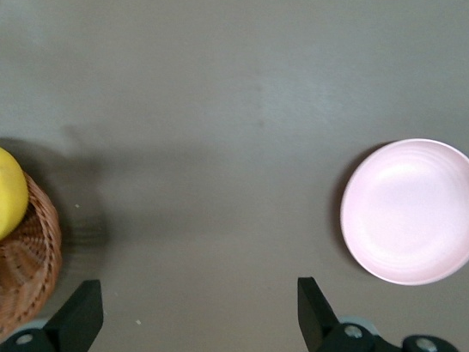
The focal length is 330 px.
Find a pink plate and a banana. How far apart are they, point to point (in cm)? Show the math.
Pink plate: at (415, 214), depth ≈ 45.1 cm
Banana: at (5, 191), depth ≈ 33.7 cm
Gap across the image ≈ 48.7 cm
Depth gap = 45.1 - 33.7 = 11.4 cm
Distance = √(gap across the image² + depth gap²) = √(48.7² + 11.4²) = 50.0 cm
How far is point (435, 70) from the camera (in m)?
0.442
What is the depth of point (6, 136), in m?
0.435
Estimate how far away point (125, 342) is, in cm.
46.0
